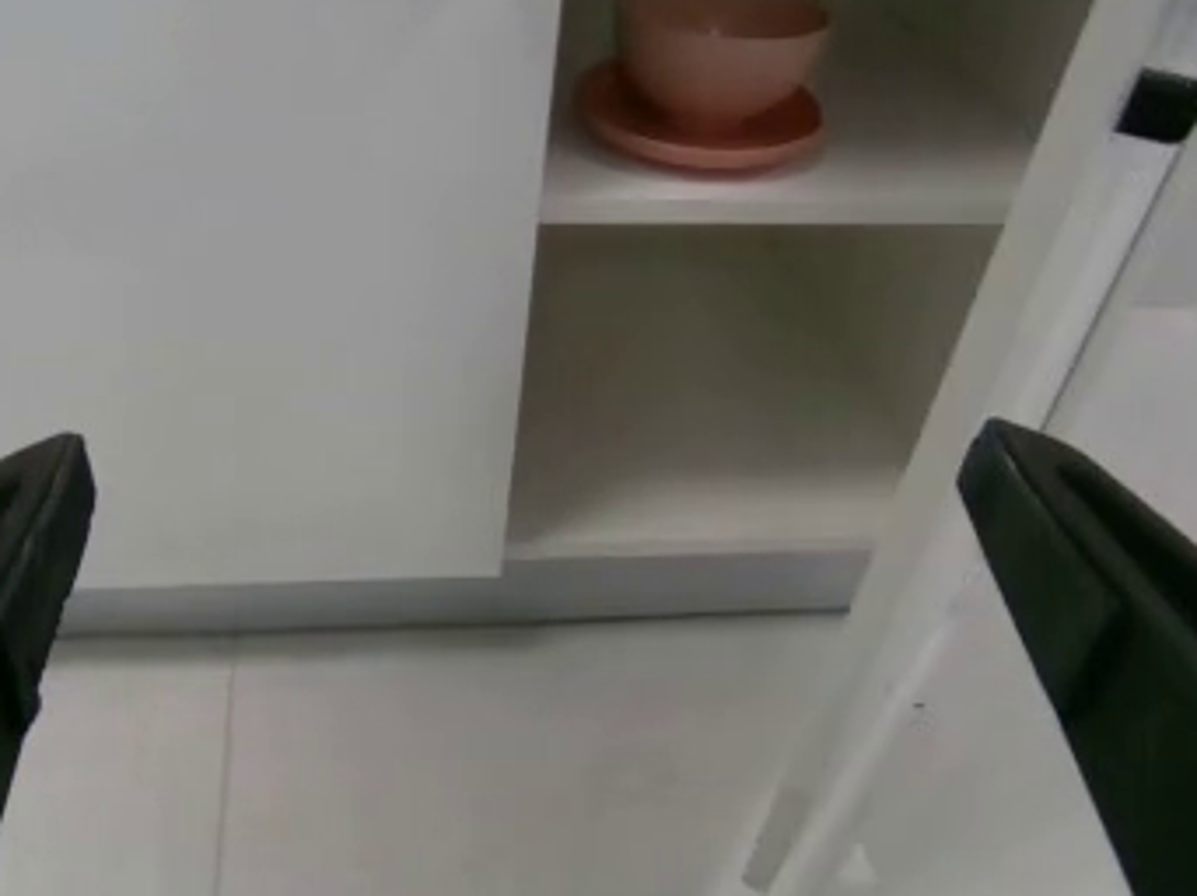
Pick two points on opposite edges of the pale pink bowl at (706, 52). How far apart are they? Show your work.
Real span: about 12.5 cm
Edge pixels: (621, 52), (820, 52)
Span in the image = 820 - 621 = 199 px
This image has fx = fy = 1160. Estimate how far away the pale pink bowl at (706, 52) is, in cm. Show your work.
Depth = focal length * real span / span in the image = 1160 * 12.5 / 199 = 72.9 cm
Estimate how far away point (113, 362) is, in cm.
71.3
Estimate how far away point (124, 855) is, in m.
0.801
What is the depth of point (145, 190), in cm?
64.4
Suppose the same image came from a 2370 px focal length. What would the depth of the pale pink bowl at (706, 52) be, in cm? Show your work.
Depth = focal length * real span / span in the image = 2370 * 12.5 / 199 = 148.9 cm
